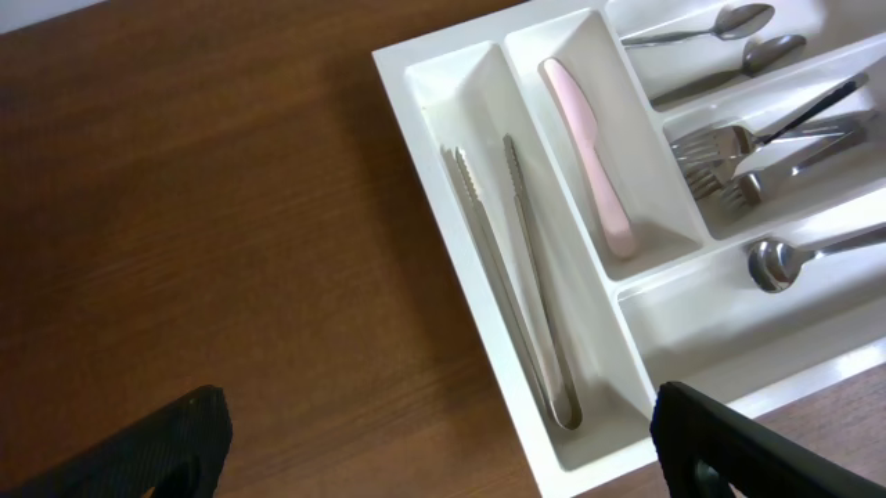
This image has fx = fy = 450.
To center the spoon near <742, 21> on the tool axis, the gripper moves 256 millimeters to the right and 81 millimeters up.
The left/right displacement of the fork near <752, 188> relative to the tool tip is 256 millimeters to the right.
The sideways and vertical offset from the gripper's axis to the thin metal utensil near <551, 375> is 82 millimeters to the right and 164 millimeters down.
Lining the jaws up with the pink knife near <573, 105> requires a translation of 107 millimeters to the right and 16 millimeters up.
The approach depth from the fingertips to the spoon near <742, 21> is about 360 millimeters.
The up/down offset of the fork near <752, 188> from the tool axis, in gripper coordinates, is 45 millimeters down.
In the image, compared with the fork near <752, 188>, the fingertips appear lower.
